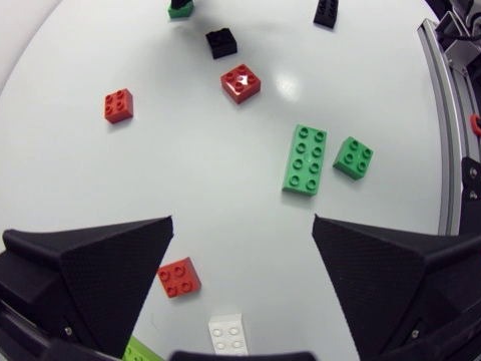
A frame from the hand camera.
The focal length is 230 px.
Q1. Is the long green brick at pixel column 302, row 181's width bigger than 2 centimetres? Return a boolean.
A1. true

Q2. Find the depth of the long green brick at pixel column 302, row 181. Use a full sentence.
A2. Seen from the camera, the long green brick at pixel column 302, row 181 lies at a depth of 20.1 centimetres.

